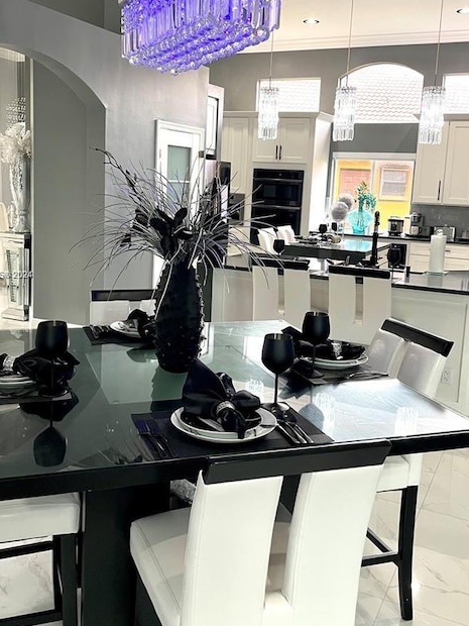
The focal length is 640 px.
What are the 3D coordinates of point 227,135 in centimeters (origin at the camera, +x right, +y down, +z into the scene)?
(-10, -245, 878)

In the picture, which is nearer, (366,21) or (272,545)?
(272,545)

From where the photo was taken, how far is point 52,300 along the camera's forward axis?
614 centimetres

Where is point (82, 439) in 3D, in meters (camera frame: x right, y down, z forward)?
(-0.39, 0.33, 1.68)

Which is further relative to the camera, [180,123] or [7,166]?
[7,166]

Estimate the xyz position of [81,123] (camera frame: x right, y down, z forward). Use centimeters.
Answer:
(-137, -169, 565)

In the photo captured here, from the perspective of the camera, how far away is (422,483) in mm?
3466

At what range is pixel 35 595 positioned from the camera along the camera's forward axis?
244 cm

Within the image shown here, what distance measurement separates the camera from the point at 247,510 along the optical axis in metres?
1.42

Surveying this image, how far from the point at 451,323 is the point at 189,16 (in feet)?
9.09

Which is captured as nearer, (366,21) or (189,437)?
(189,437)

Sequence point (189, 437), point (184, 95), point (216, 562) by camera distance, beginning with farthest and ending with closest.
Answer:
point (184, 95) → point (189, 437) → point (216, 562)

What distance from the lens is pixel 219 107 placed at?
887 cm

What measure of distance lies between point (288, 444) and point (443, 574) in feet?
4.66

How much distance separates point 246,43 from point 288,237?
4.77 metres

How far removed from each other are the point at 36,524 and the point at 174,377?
0.66 metres

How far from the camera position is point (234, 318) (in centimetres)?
518

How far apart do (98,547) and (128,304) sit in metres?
1.61

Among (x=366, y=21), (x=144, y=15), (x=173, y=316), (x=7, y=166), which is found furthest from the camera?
(x=7, y=166)

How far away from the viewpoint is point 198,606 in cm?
147

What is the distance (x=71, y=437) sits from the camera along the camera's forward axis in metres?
1.69

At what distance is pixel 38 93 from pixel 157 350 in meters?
4.35

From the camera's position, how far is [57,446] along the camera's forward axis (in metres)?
1.63
